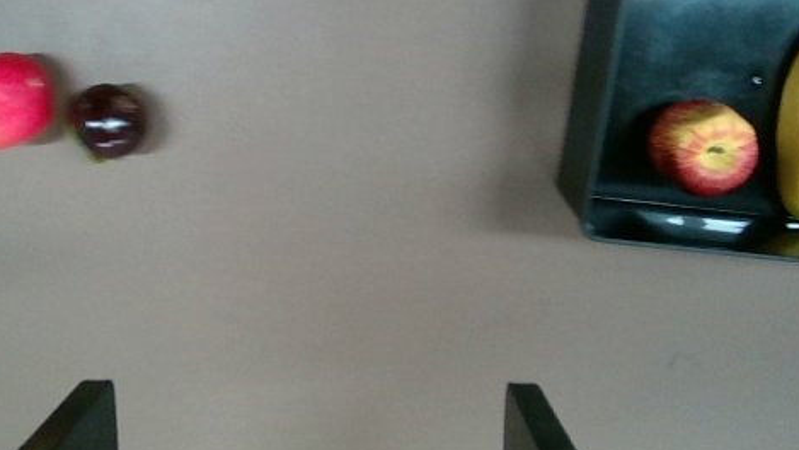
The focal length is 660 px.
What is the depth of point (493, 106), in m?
0.553
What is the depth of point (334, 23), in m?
0.541
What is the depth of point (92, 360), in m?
0.611
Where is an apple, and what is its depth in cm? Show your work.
Pixel: (704, 147)
Endpoints: (660, 114), (748, 178)
Span in pixels = sqrt((748 - 660)**2 + (178 - 114)**2) = 109 px
Actual span ~ 7.9 cm
Distance = focal length * actual span / span in pixels = 660 * 7.9 / 109 = 47.8 cm
